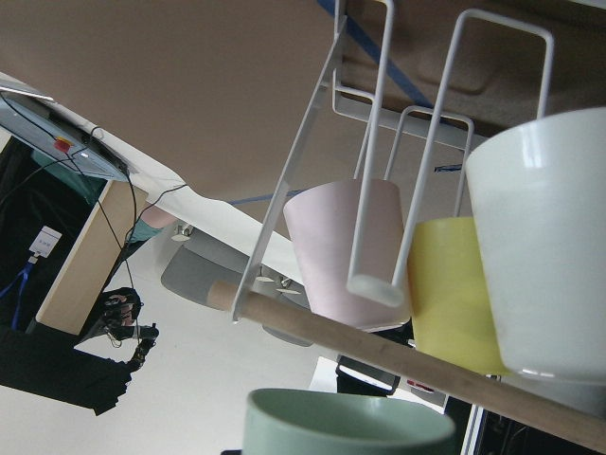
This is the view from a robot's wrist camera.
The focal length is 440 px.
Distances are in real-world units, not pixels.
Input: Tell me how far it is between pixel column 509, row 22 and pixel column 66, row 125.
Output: 858 mm.
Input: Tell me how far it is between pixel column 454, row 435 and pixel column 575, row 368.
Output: 72 mm.
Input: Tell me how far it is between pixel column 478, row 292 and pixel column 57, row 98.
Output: 497 mm.
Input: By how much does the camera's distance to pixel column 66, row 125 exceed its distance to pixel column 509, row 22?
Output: 647 mm.
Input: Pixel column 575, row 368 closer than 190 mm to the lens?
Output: Yes.
